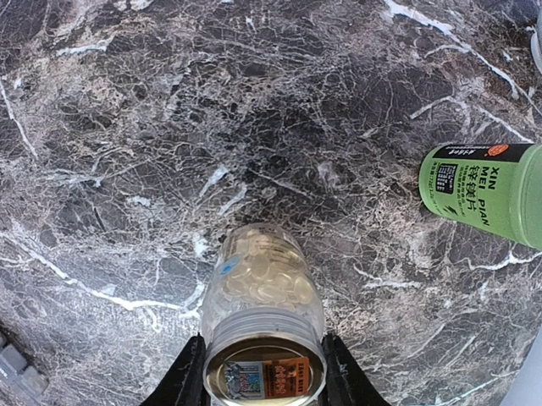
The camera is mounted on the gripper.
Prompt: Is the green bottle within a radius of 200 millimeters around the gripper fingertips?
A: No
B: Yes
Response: B

